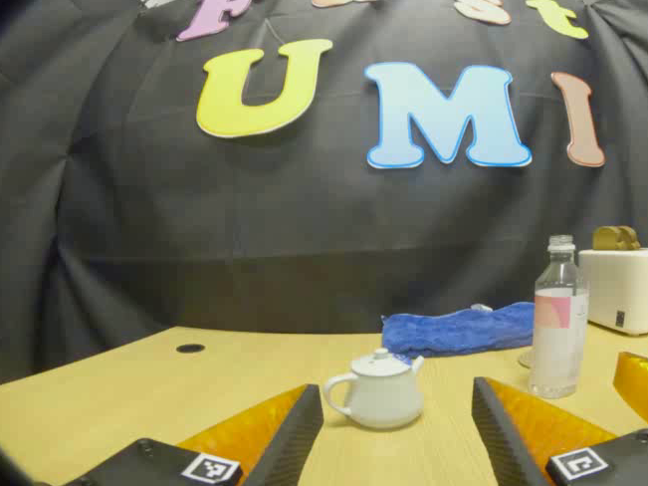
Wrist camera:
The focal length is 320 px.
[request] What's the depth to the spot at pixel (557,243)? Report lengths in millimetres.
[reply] I'd say 272 mm.
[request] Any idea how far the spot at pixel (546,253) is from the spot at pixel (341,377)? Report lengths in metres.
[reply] 0.598 m
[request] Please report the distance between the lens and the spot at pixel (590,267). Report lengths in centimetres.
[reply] I'd estimate 48.7 cm.
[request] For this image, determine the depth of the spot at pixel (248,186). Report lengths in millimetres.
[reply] Depth: 702 mm.
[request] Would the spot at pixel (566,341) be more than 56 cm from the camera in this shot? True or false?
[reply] False.
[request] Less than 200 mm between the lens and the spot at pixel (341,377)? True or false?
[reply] False.
